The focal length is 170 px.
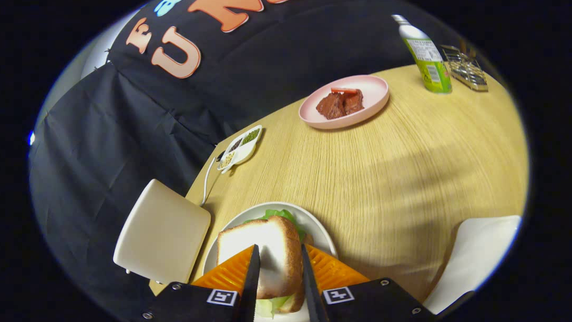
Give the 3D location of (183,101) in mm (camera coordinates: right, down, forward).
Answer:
(-607, -431, 850)

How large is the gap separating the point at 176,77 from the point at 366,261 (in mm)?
1072

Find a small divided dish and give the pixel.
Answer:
[240,148]

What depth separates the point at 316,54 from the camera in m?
0.456

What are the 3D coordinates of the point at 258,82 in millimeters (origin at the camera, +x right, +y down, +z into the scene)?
(-107, -369, 629)

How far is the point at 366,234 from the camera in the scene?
0.465ft

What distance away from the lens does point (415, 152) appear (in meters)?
0.170

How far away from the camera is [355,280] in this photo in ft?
0.236

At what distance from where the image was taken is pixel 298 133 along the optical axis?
38.3 cm

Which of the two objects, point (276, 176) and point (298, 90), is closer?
point (276, 176)

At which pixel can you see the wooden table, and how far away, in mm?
(411, 160), 168 mm

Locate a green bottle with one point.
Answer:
(429, 60)

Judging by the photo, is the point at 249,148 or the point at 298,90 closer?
the point at 249,148

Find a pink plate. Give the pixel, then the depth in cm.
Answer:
[374,94], 30.1 cm

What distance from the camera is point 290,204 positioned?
7.54 inches

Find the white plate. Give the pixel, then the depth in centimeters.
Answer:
[318,228], 15.0 centimeters

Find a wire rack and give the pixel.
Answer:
(466,69)

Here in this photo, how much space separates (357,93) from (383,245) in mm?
325

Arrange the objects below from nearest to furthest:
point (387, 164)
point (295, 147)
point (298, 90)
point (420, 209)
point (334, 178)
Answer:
1. point (420, 209)
2. point (387, 164)
3. point (334, 178)
4. point (295, 147)
5. point (298, 90)

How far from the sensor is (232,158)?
1.515 feet

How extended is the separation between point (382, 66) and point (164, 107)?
3.909 feet

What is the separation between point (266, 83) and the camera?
62.5 centimetres

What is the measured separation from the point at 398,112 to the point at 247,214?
1.007ft
